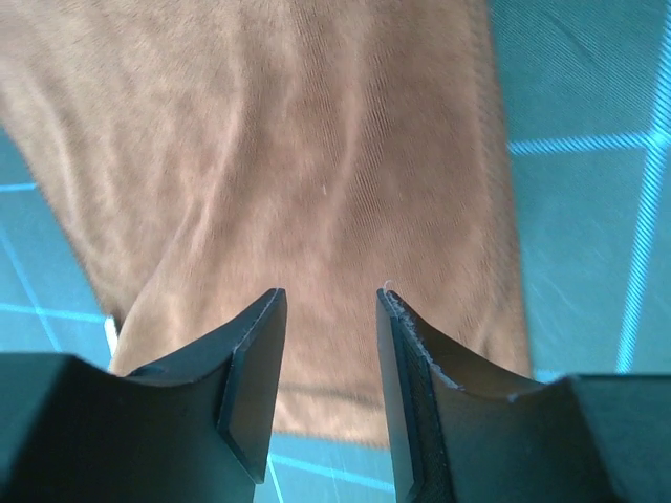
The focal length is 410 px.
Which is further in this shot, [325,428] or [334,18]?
[325,428]

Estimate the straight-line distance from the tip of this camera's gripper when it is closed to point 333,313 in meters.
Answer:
0.080

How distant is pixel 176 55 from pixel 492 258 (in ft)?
0.586

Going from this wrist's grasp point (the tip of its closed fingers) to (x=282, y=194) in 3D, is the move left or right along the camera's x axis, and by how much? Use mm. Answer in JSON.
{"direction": "left", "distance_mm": 25}

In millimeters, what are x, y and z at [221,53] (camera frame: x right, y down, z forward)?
(-54, -92, 190)

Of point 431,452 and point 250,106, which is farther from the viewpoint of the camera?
point 250,106

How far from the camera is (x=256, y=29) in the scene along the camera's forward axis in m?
0.179

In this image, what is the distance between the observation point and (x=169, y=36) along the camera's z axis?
7.76 inches

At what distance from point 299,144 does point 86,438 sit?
17.1 cm

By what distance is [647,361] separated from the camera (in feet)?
0.566

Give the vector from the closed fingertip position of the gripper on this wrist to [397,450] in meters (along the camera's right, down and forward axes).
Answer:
(0.017, 0.030, -0.051)

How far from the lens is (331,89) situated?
0.178 meters

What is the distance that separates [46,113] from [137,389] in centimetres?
27.8

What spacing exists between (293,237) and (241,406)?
0.142m

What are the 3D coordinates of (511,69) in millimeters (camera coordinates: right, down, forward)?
(64, -67, 149)

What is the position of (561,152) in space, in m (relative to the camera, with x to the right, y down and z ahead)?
(0.085, -0.037, 0.154)

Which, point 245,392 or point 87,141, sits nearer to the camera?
point 245,392

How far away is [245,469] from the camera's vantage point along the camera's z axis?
85 millimetres

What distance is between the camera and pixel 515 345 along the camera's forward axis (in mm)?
193

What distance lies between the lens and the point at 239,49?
0.611ft

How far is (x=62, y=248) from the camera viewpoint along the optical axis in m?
0.302

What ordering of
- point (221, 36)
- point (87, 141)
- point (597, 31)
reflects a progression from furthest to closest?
point (87, 141), point (221, 36), point (597, 31)

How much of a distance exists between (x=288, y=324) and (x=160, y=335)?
0.094 meters

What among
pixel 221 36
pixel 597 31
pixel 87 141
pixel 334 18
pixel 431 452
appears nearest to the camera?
pixel 431 452

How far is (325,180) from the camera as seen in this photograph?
19.7 cm

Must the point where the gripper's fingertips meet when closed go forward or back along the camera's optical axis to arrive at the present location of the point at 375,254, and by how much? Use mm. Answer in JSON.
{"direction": "forward", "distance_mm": 53}

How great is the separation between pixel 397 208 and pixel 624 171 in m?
0.087
